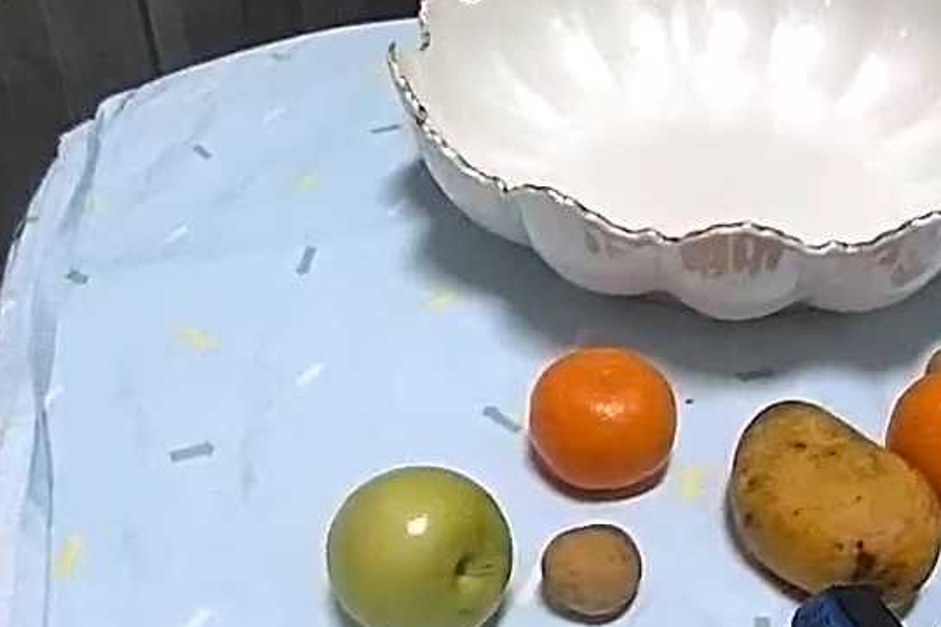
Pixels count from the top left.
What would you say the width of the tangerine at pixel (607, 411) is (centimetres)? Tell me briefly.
The tangerine at pixel (607, 411): about 4.4 cm.

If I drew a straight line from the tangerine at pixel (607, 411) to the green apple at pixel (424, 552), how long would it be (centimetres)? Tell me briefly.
Looks like 7.7 cm.

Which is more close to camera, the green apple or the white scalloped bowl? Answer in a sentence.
The green apple is closer to the camera.

